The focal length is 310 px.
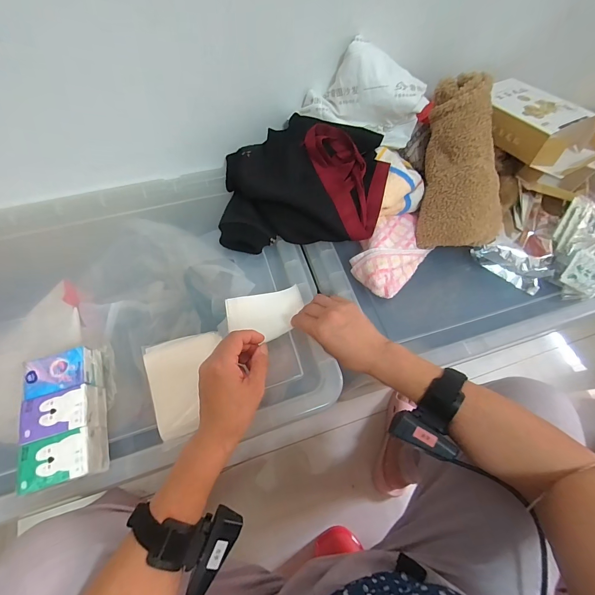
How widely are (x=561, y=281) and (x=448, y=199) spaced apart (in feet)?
0.818

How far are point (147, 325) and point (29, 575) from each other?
0.293 m

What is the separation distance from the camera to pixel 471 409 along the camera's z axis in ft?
1.097

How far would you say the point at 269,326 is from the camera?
470 millimetres

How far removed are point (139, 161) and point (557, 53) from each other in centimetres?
116.3

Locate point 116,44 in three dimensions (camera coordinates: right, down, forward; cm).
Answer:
(-27.3, -38.0, 47.1)

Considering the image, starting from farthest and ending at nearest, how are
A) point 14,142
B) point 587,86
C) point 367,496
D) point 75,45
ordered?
point 587,86
point 367,496
point 14,142
point 75,45

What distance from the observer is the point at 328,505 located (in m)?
0.734

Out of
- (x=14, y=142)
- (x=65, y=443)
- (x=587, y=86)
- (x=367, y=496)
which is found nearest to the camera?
(x=65, y=443)

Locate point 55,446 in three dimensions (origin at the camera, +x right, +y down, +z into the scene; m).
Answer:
(-0.278, 0.171, 0.360)

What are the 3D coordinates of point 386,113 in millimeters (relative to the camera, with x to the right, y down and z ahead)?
(144, -295, 503)

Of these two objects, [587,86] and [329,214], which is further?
[587,86]

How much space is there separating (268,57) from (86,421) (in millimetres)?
592

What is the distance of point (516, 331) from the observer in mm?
564

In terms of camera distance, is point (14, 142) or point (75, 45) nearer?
point (75, 45)

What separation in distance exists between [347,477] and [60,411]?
0.626m

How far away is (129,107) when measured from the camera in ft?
1.712

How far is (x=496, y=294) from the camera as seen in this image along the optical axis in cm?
59.2

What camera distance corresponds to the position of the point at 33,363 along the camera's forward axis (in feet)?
1.328

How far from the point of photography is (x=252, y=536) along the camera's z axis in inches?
27.30

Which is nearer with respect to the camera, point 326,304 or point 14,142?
point 326,304

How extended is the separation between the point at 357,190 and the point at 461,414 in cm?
34.0

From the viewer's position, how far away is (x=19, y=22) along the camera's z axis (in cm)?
42.8
